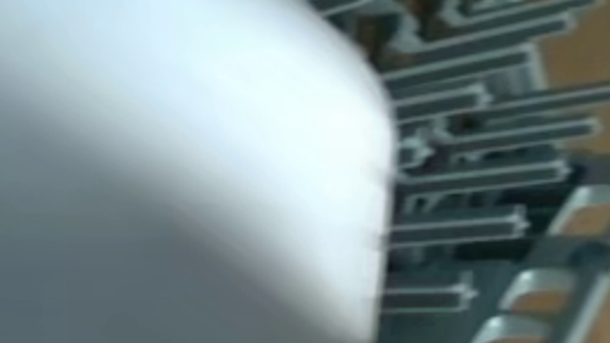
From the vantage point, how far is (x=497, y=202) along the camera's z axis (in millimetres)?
398

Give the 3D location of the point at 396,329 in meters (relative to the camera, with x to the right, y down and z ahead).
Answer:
(0.040, 0.069, 0.334)

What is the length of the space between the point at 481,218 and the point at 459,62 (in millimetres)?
82

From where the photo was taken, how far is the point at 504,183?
38.8 cm

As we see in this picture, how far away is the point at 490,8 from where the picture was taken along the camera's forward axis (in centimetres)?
42.6

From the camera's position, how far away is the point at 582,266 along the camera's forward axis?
1.172ft

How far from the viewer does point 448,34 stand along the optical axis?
0.43 meters

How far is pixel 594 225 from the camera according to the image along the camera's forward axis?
1.402 ft

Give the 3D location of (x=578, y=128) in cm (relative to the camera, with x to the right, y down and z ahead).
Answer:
(13.9, -2.2, 38.7)

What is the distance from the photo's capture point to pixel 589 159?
461 millimetres

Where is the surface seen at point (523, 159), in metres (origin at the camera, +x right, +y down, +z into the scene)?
(0.113, -0.006, 0.395)

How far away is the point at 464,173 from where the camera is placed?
0.37 meters

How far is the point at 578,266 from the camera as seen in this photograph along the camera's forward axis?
35.8cm
